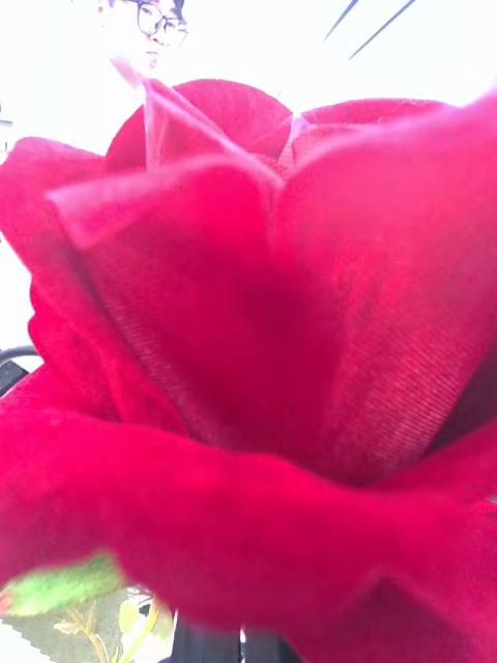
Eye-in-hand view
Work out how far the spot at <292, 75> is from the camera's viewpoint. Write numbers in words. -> Three hundred sixty-seven centimetres
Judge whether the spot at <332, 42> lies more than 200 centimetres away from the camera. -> Yes
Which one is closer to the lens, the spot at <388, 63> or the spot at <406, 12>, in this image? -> The spot at <406, 12>
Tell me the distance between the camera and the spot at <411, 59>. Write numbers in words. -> Three hundred thirty-seven centimetres
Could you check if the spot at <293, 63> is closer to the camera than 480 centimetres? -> Yes
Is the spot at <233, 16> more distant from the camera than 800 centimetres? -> No
